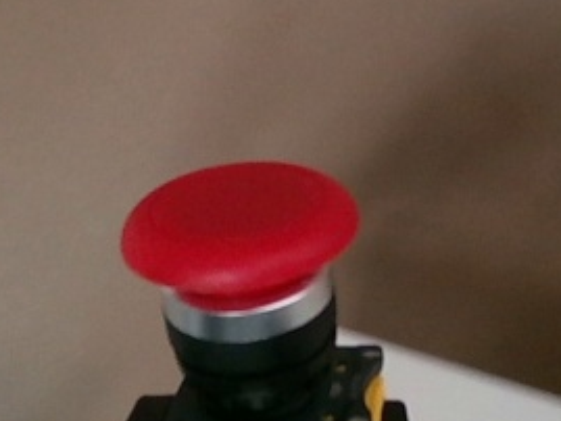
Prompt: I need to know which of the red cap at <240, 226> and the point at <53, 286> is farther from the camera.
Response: That's the point at <53, 286>.

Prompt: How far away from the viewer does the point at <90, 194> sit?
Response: Close to 51.1 centimetres.

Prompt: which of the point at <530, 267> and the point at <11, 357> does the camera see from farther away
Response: The point at <11, 357>, it's more distant.

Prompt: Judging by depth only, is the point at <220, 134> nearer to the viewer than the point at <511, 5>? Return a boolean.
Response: False

